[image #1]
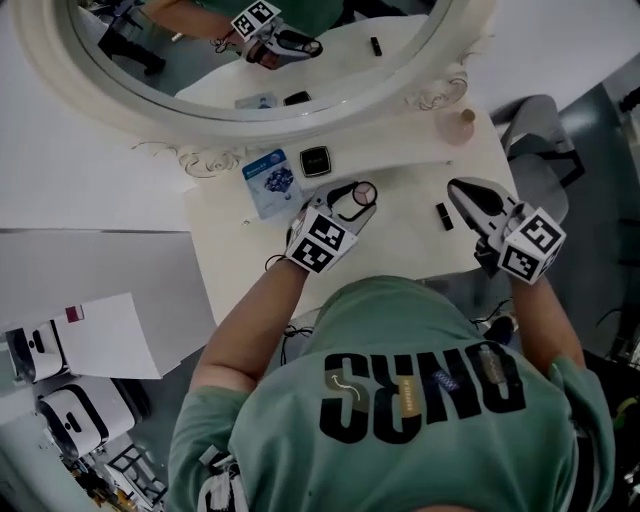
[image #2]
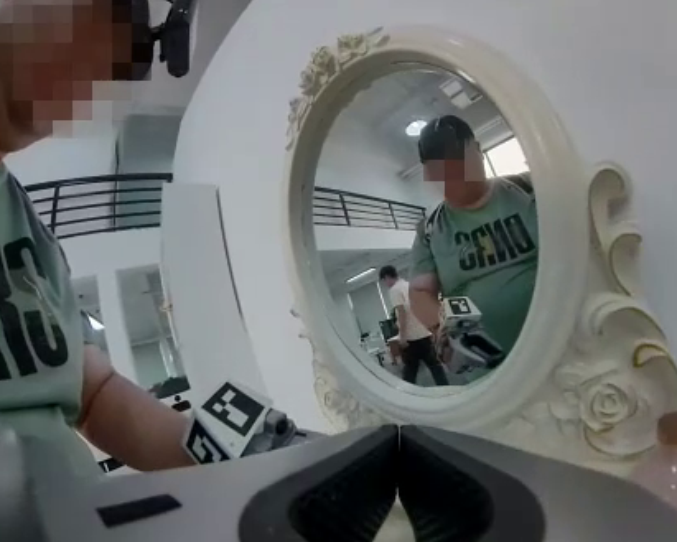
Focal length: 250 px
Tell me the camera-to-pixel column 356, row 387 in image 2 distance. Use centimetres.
44.3 centimetres
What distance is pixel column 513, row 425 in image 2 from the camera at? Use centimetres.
22.6 centimetres
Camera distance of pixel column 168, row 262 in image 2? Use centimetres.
100.3 centimetres
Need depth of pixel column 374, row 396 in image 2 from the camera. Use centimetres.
40.6 centimetres
